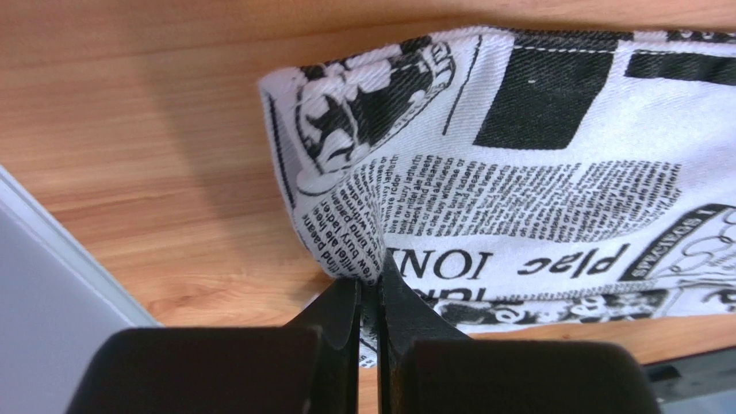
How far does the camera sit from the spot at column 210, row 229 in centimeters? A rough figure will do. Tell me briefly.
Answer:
The z-distance from the camera to the spot at column 210, row 229 is 13 centimeters.
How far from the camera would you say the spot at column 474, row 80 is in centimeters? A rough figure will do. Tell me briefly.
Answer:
From the viewpoint of this photo, the spot at column 474, row 80 is 9 centimeters away.
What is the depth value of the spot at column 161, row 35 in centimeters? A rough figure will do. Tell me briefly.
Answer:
The spot at column 161, row 35 sits 8 centimeters from the camera.
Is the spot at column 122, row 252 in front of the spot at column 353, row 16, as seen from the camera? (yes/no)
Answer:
no
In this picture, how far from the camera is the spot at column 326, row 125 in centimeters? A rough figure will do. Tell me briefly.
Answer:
The camera is separated from the spot at column 326, row 125 by 9 centimeters.
